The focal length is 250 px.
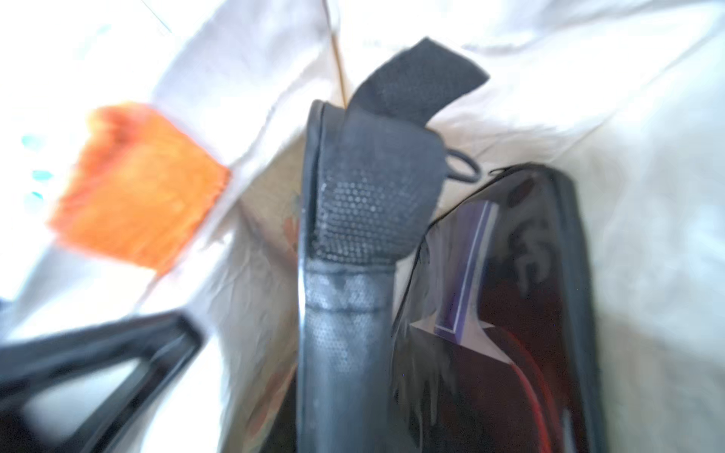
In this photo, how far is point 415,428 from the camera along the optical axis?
0.244m

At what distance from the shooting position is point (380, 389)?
5.8 centimetres

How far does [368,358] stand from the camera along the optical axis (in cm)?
5.6

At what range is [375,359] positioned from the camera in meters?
0.057

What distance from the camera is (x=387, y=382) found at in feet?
0.196

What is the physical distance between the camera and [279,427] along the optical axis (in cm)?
6.4

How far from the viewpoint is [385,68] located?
0.211ft

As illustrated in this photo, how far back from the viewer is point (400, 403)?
0.269m
